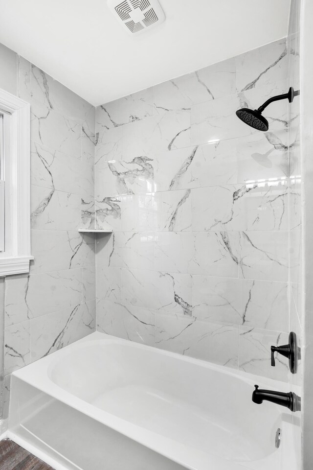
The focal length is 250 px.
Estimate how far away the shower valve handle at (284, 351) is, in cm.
83.0
